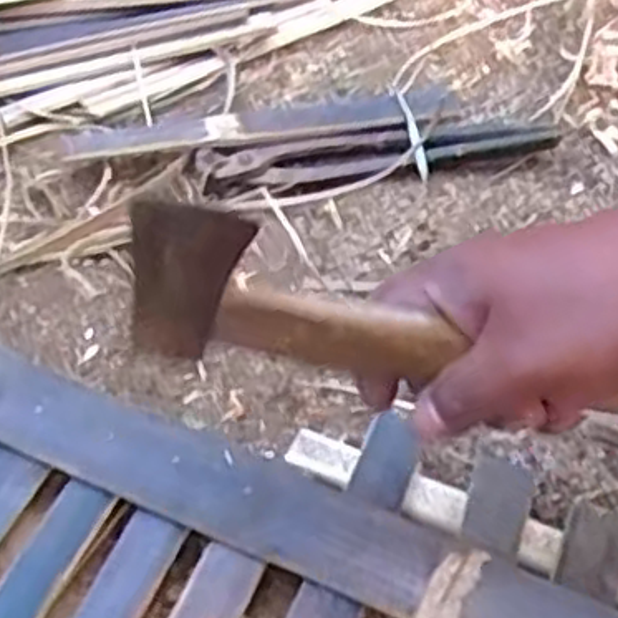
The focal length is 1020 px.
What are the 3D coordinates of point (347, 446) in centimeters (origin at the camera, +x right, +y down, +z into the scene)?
(1.8, 6.5, 50.1)

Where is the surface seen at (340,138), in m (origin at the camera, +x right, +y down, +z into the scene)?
(0.019, -0.104, 0.616)

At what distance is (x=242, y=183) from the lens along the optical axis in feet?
1.954

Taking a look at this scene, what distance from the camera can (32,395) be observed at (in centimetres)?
48.5

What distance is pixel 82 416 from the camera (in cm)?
48.4

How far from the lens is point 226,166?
598mm

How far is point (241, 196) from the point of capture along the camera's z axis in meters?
0.589

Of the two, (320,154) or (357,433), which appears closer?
(357,433)

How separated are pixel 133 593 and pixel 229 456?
0.236 feet

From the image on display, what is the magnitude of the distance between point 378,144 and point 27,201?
0.213 m

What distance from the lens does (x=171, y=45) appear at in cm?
65.6

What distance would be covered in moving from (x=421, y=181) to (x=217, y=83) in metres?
0.151

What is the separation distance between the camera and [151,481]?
1.521 ft

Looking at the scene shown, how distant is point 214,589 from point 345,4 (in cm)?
43.5

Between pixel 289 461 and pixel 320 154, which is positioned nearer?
pixel 289 461

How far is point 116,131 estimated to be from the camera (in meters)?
0.617

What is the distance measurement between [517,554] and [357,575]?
7.4 cm

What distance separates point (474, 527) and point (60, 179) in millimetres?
302

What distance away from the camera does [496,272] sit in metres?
0.376

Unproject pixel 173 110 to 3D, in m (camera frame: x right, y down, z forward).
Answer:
(-0.087, -0.127, 0.642)
